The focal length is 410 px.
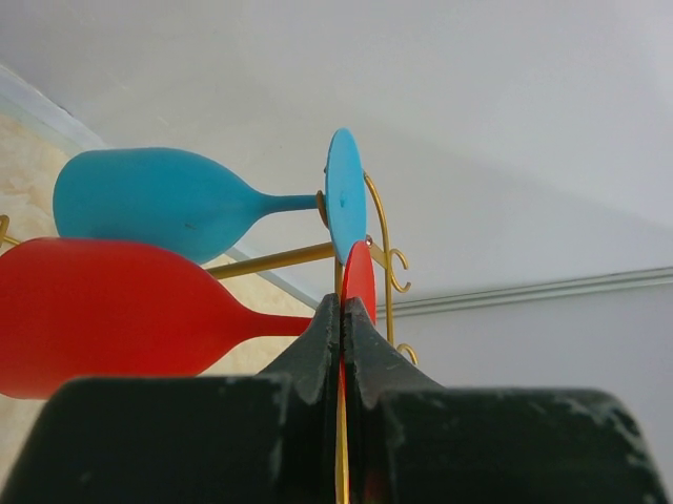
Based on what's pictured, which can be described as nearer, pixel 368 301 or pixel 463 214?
pixel 368 301

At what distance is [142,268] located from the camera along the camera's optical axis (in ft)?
0.579

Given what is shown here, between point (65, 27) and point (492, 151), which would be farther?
point (492, 151)

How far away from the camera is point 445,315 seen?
102.2 cm

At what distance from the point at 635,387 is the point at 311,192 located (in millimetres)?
758

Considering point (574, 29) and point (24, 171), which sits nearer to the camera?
point (574, 29)

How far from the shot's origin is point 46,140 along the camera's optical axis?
1.385 ft

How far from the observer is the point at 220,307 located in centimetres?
17.6

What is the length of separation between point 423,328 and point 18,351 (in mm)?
936

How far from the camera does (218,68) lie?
0.394m

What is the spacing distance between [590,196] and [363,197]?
1.699 feet

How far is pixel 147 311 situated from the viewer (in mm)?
169

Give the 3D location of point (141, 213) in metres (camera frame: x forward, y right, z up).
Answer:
(0.219, -0.108, 0.021)

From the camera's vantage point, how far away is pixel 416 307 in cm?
103.7

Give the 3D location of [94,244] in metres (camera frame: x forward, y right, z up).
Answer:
(0.186, -0.113, 0.004)

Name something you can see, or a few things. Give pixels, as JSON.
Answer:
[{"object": "red plastic wine glass", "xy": [96, 316]}, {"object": "blue wine glass", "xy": [138, 201]}]

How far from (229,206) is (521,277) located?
83.5 centimetres

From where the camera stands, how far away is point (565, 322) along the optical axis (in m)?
0.915
